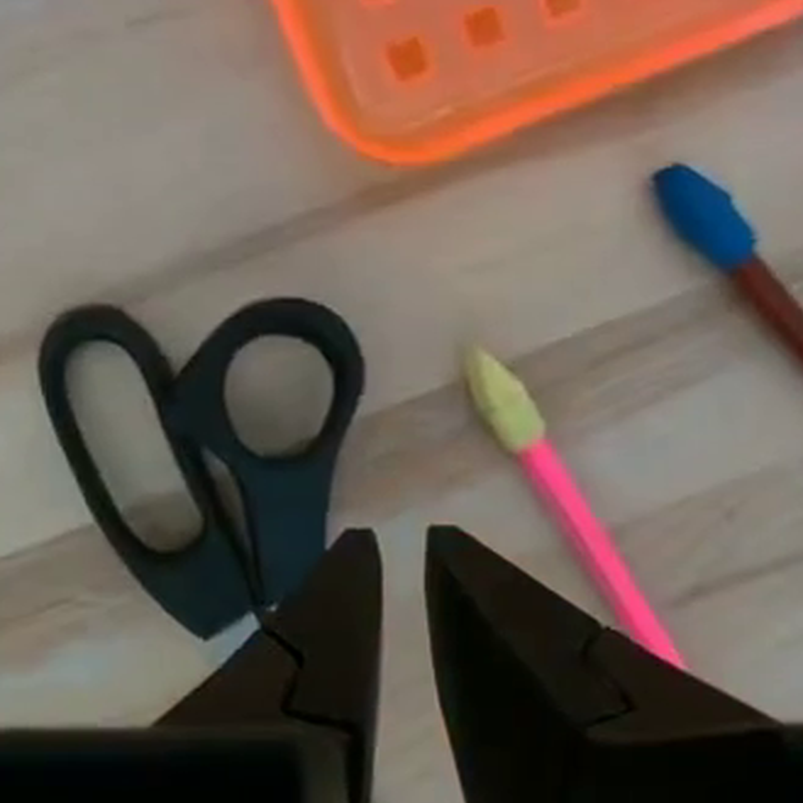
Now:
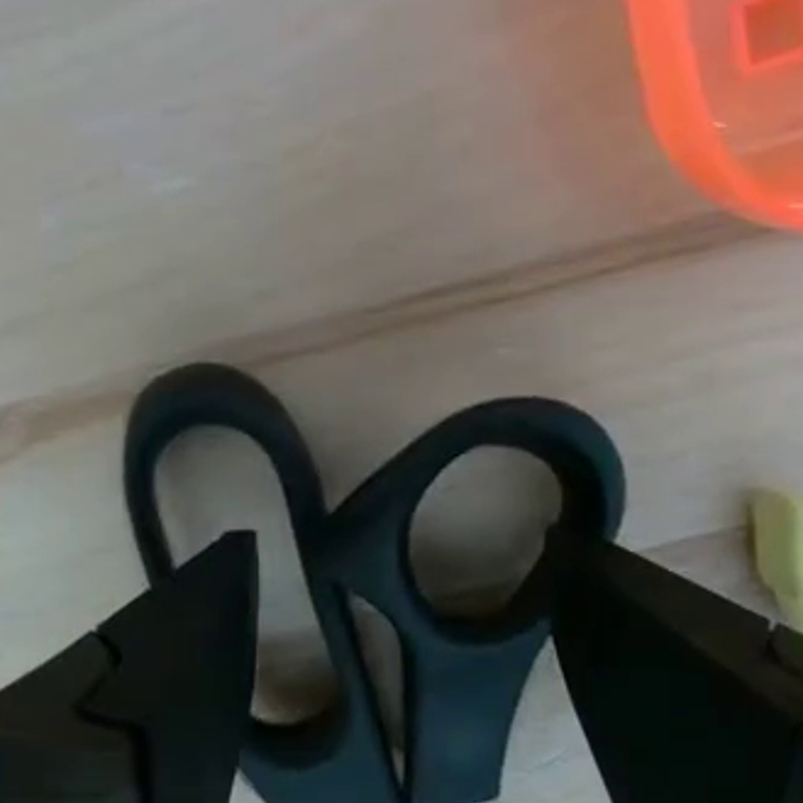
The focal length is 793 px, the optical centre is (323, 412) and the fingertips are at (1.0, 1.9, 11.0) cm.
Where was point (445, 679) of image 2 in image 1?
[266, 492]
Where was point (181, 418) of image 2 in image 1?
[73, 339]
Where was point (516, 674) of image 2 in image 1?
[322, 488]
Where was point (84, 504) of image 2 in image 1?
[22, 412]
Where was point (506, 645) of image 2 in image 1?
[300, 461]
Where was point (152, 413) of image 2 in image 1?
[54, 340]
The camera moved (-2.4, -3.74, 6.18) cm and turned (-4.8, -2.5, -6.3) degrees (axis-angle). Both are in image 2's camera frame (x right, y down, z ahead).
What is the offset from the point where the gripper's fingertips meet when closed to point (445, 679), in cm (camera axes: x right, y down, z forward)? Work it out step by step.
Match in image 1: (266, 492)
Lens distortion: small
Without the rotation = (266, 492) rotated by (4.8, 2.5, 6.3) degrees = (296, 421)
Parallax in y = 421 - 679 = -258 px
Pixels from centre = 421 - 412 = 9 px
Depth = (focal length × move down - pixels from centre × move ahead) / parallax = (793 × (-3.74) - 9 × 6.18) / (-258) = (-2965.82 - 55.62) / (-258) = -3021.44 / (-258) = 11.7 cm
Right of the camera = (x - centre x) × depth / focal length = (445 - 323) × 11.7 / 793 = 1.8 cm
Down from the camera = (y - centre y) × depth / focal length = (679 - 412) × 11.7 / 793 = 3.9 cm
Offset = (right, down, depth) - fingertips = (1.8, 3.9, 11.7) - (1.0, 1.9, 11.0) = (0.8, 2.0, 0.7) cm
If I closed now, would that point be between the fingertips? no
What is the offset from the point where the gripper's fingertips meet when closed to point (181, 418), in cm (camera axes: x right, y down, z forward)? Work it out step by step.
Match in image 1: (73, 339)
Lens distortion: small
Without the rotation = (73, 339) rotated by (4.8, 2.5, 6.3) degrees = (121, 248)
Parallax in y = 248 - 418 = -170 px
Pixels from centre = 248 - 412 = -164 px
Depth = (focal length × move down - pixels from centre × move ahead) / parallax = (793 × (-3.74) - (-164) × 6.18) / (-170) = (-2965.82 - (-1013.52)) / (-170) = -1952.3 / (-170) = 11.5 cm
Right of the camera = (x - centre x) × depth / focal length = (181 - 323) × 11.5 / 793 = -2.1 cm
Down from the camera = (y - centre y) × depth / focal length = (418 - 412) × 11.5 / 793 = 0.1 cm
Offset = (right, down, depth) - fingertips = (-2.1, 0.1, 11.5) - (1.0, 1.9, 11.0) = (-3.1, -1.8, 0.5) cm
If I closed now, would that point be between the fingertips? maybe
